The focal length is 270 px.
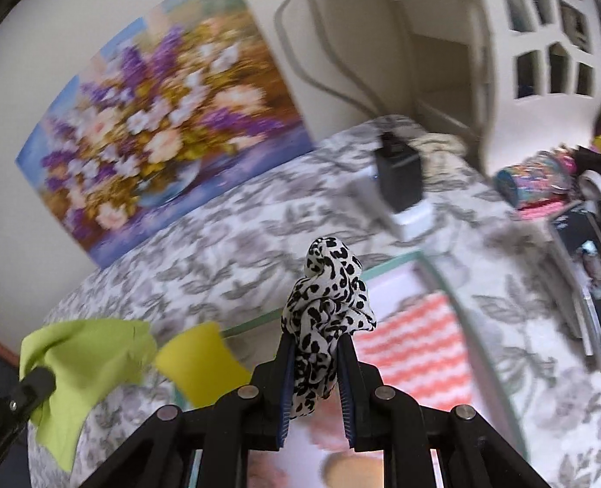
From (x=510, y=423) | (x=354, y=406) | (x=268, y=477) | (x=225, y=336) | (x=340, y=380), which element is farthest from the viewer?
(x=225, y=336)

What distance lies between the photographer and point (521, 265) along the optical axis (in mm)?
208

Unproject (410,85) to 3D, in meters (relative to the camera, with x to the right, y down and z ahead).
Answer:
(0.229, -0.351, 0.466)

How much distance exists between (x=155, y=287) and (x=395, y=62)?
620 millimetres

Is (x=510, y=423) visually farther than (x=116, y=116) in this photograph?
No

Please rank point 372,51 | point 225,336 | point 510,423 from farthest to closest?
point 372,51 > point 225,336 > point 510,423

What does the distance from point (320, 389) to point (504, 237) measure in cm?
26.5

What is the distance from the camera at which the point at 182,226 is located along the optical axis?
1.574 ft

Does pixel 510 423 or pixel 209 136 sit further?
pixel 209 136

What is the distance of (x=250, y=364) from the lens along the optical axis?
252 mm

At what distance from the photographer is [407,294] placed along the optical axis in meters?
0.24

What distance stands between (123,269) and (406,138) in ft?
2.03

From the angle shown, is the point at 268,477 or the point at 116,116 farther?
the point at 116,116

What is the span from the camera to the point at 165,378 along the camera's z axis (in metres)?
0.28

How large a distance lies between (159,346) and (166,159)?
1.067 feet

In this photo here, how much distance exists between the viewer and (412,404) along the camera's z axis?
6.6 centimetres

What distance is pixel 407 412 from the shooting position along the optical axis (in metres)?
0.06

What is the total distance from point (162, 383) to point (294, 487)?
213mm

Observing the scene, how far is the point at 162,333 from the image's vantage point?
0.33 metres

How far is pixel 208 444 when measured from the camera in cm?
5.0

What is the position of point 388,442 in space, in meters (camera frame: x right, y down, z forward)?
(0.024, 0.054, 0.055)

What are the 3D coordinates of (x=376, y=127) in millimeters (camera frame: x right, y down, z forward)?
(141, -226, 460)

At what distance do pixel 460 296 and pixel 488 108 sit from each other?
0.23 meters
